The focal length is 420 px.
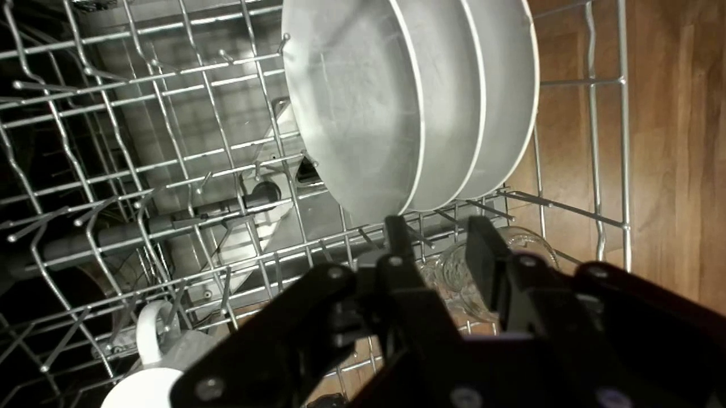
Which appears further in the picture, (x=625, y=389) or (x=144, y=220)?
(x=144, y=220)

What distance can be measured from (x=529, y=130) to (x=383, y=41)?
0.104 metres

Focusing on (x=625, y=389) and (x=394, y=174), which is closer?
(x=625, y=389)

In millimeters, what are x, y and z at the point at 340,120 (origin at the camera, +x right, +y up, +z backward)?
(-21, 68, -336)

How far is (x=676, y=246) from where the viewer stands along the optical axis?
125.1cm

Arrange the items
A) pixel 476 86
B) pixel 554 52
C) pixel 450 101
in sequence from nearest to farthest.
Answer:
pixel 476 86
pixel 450 101
pixel 554 52

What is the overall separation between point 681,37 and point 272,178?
121.5cm

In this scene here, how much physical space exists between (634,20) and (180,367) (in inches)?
49.30

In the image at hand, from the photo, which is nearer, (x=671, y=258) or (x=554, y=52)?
(x=554, y=52)

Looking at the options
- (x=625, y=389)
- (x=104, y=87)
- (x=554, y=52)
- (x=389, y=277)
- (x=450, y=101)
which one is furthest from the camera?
(x=554, y=52)

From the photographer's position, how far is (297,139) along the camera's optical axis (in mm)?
415

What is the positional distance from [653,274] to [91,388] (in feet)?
4.662

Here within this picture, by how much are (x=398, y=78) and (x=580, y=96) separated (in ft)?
3.331

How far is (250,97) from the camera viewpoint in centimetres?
74.8

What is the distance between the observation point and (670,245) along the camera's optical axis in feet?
4.088

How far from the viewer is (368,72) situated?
0.278 metres

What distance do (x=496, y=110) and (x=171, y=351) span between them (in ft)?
1.034

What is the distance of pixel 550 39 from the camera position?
101.1 centimetres

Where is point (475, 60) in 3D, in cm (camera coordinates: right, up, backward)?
(6.1, 8.0, -23.0)

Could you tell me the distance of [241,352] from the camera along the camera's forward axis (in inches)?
3.50

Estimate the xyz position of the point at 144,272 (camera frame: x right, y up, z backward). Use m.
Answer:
(-0.203, -0.062, -0.382)

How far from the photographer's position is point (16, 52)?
1.030ft

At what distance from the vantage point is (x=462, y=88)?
0.830 feet
